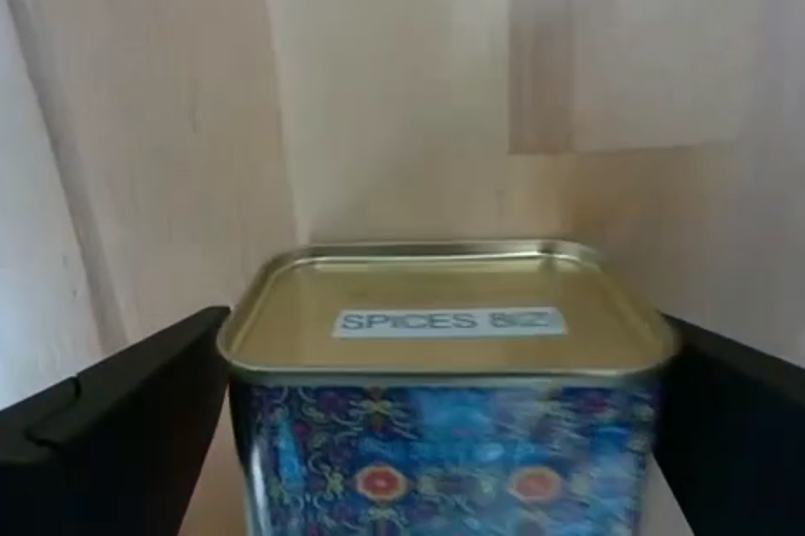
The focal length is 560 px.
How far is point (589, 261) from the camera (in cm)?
11.3
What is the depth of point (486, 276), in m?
0.108
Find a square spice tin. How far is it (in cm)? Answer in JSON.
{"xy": [446, 366], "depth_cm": 8.2}
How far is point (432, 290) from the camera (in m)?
0.103
